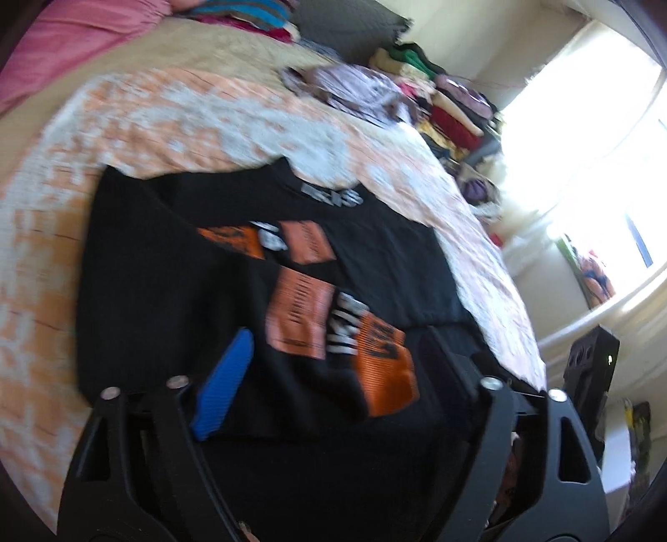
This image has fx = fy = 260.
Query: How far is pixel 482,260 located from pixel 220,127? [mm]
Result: Around 580 mm.
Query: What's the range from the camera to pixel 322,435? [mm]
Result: Around 150 mm.
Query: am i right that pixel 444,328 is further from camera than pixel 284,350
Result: Yes.
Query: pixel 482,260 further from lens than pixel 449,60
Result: No.
